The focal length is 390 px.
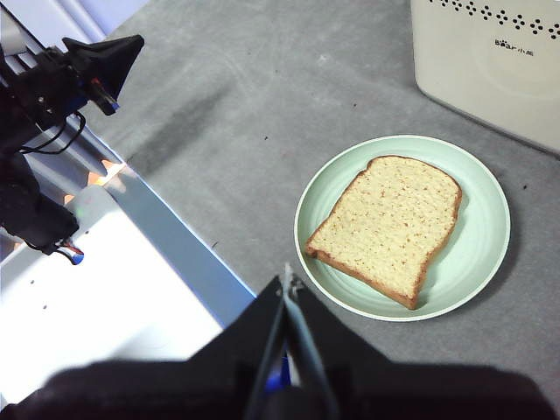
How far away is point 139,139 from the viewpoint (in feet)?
1.949

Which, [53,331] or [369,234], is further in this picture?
[53,331]

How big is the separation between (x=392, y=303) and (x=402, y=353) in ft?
0.140

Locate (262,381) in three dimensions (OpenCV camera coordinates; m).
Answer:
(-0.005, 0.036, 0.083)

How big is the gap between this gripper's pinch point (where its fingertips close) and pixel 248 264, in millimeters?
306

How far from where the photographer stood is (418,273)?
0.350 m

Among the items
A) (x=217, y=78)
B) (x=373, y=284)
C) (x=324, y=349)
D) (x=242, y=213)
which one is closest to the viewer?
(x=324, y=349)

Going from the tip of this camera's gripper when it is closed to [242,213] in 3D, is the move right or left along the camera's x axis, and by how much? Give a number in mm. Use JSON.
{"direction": "left", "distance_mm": 53}

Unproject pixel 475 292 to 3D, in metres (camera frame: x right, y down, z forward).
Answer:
(0.157, 0.070, 0.330)

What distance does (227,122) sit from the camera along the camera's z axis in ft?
1.823

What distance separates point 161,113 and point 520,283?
521 mm

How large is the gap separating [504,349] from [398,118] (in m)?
0.268

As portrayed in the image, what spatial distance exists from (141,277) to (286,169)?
0.713 feet

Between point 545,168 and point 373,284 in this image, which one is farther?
point 545,168

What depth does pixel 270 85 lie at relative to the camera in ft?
1.850

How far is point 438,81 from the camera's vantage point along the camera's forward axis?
41.6 cm

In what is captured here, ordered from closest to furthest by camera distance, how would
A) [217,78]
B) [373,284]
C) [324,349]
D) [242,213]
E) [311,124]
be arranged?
[324,349] < [373,284] < [242,213] < [311,124] < [217,78]

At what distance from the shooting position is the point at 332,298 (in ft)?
1.185

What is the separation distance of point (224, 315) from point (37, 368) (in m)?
0.234

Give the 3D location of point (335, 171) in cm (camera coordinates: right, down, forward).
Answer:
(5.3, -4.2, 43.4)

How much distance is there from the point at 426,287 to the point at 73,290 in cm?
41.5

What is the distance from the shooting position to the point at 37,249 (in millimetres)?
505

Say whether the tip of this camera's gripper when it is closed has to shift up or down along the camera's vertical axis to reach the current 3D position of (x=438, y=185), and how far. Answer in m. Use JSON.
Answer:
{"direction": "up", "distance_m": 0.049}

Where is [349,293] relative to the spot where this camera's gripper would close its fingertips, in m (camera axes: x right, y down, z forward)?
(0.059, 0.054, 0.239)

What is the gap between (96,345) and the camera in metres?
0.446

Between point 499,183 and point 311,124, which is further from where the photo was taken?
point 311,124

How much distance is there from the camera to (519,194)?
0.380 m
